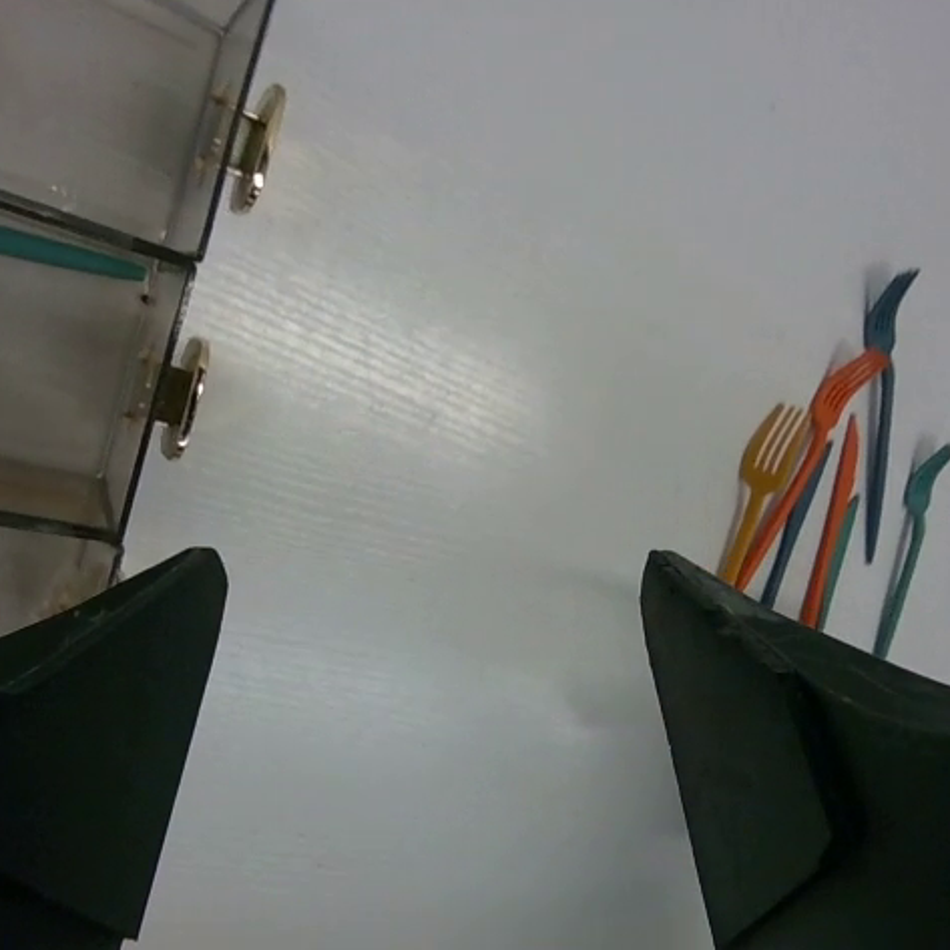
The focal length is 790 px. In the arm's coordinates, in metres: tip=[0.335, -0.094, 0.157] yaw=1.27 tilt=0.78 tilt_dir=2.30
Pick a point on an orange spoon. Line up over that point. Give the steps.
Orange spoon: pixel (836, 392)
Going straight down, the gripper lands at: (244, 433)
Error right in the image ≈ 0.315 m
Error up in the image ≈ -0.003 m
Image right, in the arm's axes = (cos(yaw), sin(yaw)) = (cos(1.27), sin(1.27)) = (0.296, 0.955)
Image up, in the arm's axes = (-sin(yaw), cos(yaw)) = (-0.955, 0.296)
Move = error right × image right + error up × image up = 0.315 × (0.296, 0.955) + (-0.003) × (-0.955, 0.296) = (0.096, 0.300) m
Target = tip + move = (0.335, -0.094) + (0.096, 0.300) = (0.431, 0.206) m
Distance to move = √(0.096² + 0.300²) = 0.315 m
Lined up to begin with (within 0.02 m)? 0.315 ≥ 0.02, so no
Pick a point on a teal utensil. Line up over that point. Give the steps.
Teal utensil: pixel (920, 487)
Going straight down, the gripper lands at: (244, 433)
Error right in the image ≈ 0.401 m
Error up in the image ≈ -0.065 m
Image right, in the arm's axes = (cos(yaw), sin(yaw)) = (cos(1.27), sin(1.27)) = (0.296, 0.955)
Image up, in the arm's axes = (-sin(yaw), cos(yaw)) = (-0.955, 0.296)
Move = error right × image right + error up × image up = 0.401 × (0.296, 0.955) + (-0.065) × (-0.955, 0.296) = (0.181, 0.364) m
Target = tip + move = (0.335, -0.094) + (0.181, 0.364) = (0.516, 0.270) m
Distance to move = √(0.181² + 0.364²) = 0.407 m
Lined up to begin with (within 0.02 m)? 0.407 ≥ 0.02, so no
